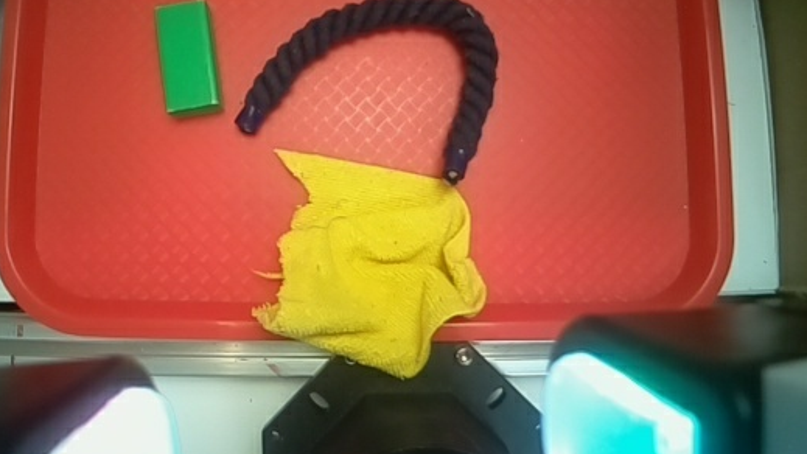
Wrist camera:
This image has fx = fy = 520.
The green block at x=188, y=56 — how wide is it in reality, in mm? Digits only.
29
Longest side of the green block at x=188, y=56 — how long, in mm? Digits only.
61
